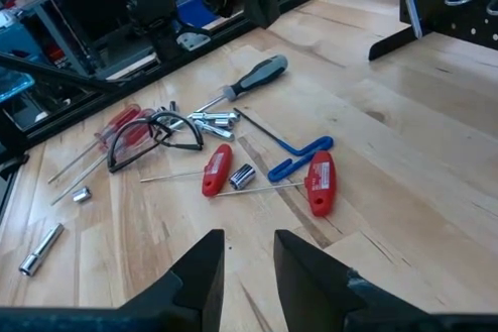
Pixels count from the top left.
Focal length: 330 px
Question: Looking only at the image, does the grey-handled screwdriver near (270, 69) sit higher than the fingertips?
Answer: Yes.

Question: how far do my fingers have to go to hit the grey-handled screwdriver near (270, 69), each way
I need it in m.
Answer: Move 0.062 meters to the right, 0.045 meters up and 0.398 meters forward.

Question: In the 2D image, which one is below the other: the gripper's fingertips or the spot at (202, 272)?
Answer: In the 2D image, the spot at (202, 272) is below the gripper's fingertips.

